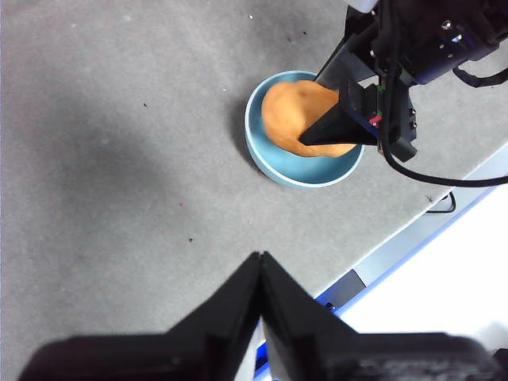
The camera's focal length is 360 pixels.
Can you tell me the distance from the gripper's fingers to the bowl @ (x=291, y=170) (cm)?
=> About 26.0 cm
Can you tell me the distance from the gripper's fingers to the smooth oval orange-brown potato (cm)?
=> About 21.1 cm
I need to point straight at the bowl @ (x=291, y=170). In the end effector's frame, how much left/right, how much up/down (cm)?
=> Right by 3.2 cm; down by 4.0 cm
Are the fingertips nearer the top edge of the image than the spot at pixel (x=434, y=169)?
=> No
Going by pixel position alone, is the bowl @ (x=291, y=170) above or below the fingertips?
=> Above
